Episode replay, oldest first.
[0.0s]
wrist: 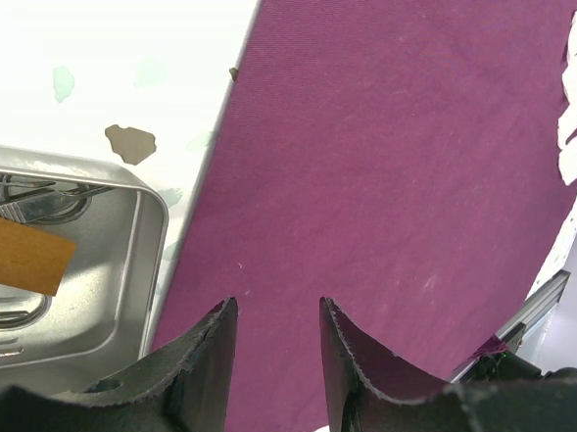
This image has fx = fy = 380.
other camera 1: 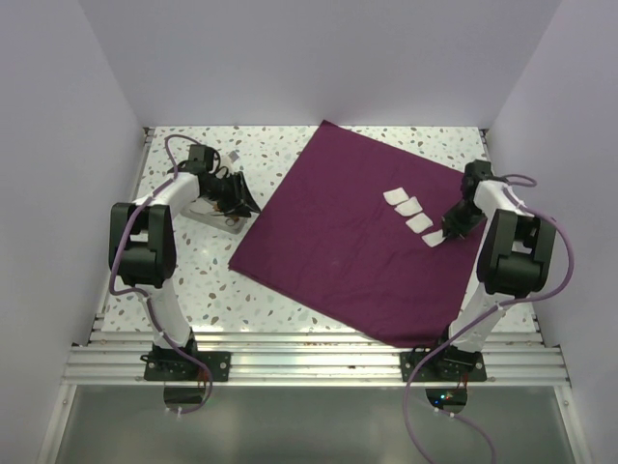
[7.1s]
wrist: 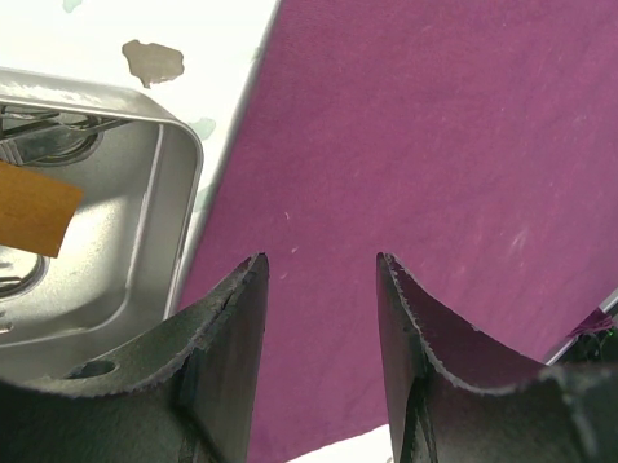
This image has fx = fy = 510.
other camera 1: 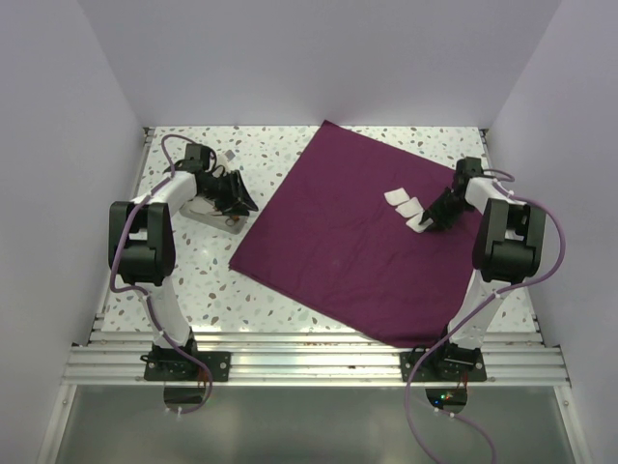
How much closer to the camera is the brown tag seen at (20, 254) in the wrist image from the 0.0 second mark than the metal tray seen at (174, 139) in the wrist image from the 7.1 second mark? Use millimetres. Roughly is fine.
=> 28
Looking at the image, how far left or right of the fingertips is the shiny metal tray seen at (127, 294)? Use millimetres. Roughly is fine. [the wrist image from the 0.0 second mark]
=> 69 to the left
